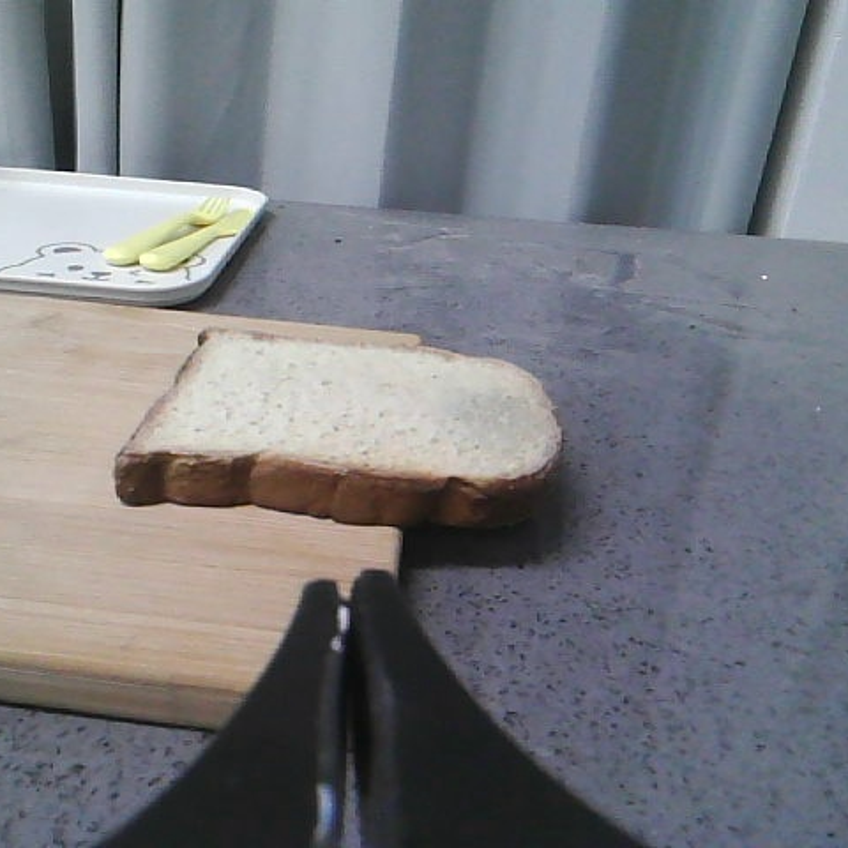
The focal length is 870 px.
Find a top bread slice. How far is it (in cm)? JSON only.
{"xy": [352, 433], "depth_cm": 28.5}
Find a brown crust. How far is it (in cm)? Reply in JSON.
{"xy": [352, 495], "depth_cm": 26.2}
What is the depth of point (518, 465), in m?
0.27
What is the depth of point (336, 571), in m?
0.24
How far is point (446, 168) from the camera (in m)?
0.74
